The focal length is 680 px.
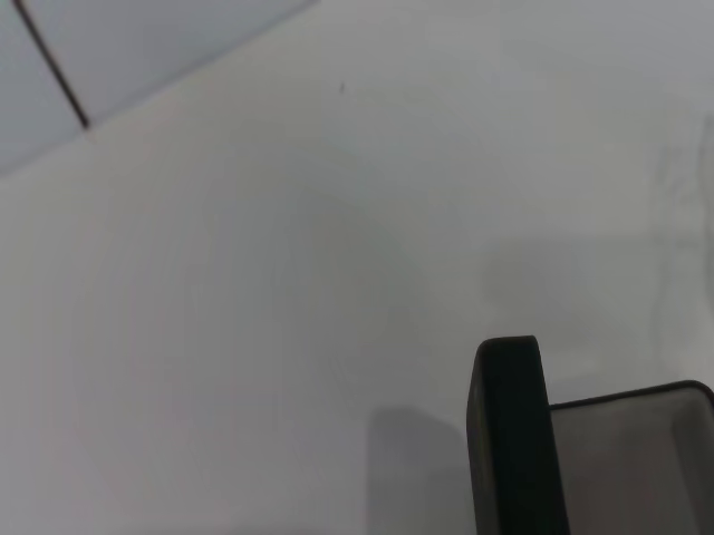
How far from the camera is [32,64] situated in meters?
0.353

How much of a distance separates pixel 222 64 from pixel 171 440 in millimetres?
225

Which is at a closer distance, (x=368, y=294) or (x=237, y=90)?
(x=368, y=294)

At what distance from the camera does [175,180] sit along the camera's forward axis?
1.197 feet

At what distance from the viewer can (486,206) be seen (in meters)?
0.339

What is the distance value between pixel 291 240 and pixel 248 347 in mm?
60

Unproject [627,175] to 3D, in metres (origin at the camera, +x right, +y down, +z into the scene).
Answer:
(0.138, -0.047, 0.340)

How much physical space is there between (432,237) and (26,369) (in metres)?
0.199

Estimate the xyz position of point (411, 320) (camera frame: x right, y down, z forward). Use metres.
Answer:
(0.028, 0.023, 0.311)

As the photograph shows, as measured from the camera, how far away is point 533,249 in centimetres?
32.4

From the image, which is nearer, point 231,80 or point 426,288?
point 426,288

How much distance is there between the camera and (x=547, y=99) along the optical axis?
369 mm

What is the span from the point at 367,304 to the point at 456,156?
9.7cm

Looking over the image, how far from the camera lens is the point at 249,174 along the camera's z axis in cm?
36.2

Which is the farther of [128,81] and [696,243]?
[128,81]

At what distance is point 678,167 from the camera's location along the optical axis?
13.38 inches

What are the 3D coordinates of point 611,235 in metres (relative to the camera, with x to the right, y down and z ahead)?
(0.124, -0.016, 0.324)

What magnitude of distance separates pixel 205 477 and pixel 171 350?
62 millimetres

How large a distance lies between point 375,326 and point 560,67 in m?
0.187

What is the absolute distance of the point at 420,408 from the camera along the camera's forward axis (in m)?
0.290

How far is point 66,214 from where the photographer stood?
35.9 cm
